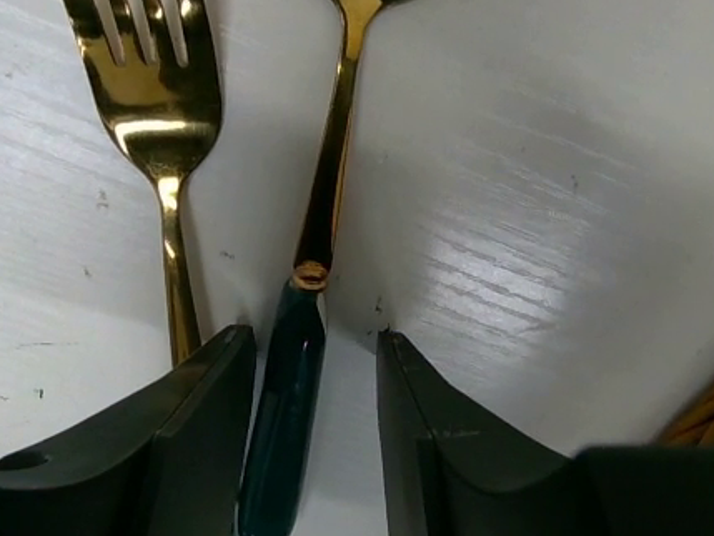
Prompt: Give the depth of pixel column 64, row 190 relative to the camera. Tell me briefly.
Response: Estimated at 0.129 meters.

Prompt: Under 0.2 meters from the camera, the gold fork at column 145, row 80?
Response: Yes.

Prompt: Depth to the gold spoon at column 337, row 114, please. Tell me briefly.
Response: Somewhere near 0.122 meters.

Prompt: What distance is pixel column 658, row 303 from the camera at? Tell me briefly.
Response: Estimated at 0.149 meters.

